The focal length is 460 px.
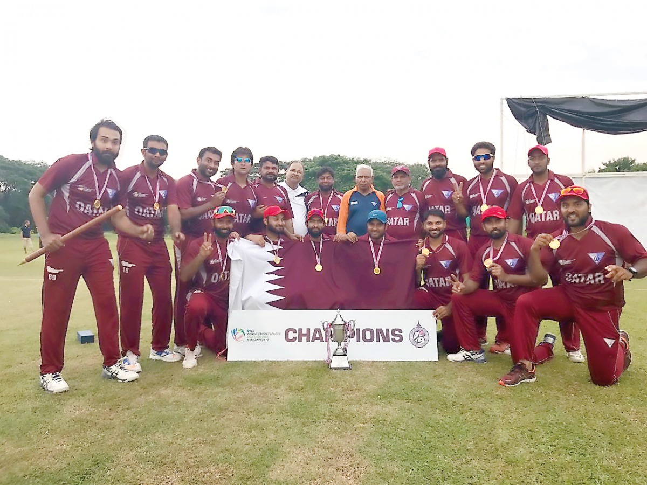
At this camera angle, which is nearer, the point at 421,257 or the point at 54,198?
the point at 54,198

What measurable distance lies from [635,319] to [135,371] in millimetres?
7071

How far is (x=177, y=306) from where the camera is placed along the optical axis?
231 inches

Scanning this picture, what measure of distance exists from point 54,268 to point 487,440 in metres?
4.08

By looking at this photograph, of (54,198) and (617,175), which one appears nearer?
(54,198)

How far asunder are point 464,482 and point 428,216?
354 centimetres

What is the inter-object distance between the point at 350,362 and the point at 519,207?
2900 mm

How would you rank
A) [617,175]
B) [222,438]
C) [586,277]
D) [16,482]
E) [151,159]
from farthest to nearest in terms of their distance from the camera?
[617,175] → [151,159] → [586,277] → [222,438] → [16,482]

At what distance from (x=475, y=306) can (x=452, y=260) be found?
2.04 feet

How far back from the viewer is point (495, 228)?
519 centimetres

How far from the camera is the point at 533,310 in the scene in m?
4.66

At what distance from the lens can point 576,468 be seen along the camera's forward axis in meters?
2.85

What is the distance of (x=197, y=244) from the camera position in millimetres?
5570

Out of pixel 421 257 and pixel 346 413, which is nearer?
pixel 346 413

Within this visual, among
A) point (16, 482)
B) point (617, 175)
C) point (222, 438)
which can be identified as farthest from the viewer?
point (617, 175)

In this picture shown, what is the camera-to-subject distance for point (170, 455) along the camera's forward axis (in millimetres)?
3062

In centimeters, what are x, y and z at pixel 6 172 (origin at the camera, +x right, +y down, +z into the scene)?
(-3325, -739, 4866)

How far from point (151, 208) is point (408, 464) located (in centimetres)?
391

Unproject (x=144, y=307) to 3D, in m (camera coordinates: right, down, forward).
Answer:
(-3.40, 1.25, 8.81)

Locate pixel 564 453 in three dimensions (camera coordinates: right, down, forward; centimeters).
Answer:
(158, 138, 304)

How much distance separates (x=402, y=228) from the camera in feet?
21.3

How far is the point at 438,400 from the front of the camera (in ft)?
13.0

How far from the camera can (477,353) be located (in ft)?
17.1
